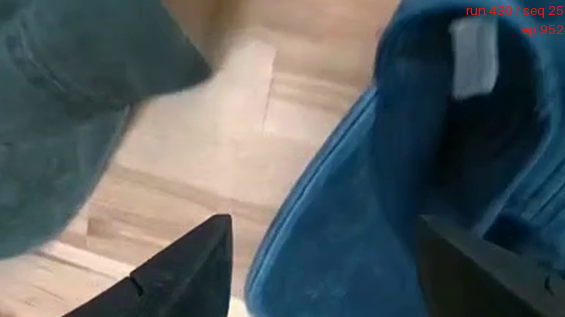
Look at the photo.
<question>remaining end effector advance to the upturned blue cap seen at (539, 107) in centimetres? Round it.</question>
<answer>approximately 5 cm</answer>
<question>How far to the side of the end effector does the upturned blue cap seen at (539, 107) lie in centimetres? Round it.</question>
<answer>right 7 cm</answer>
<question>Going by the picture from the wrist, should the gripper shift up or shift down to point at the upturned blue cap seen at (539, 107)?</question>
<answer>up</answer>
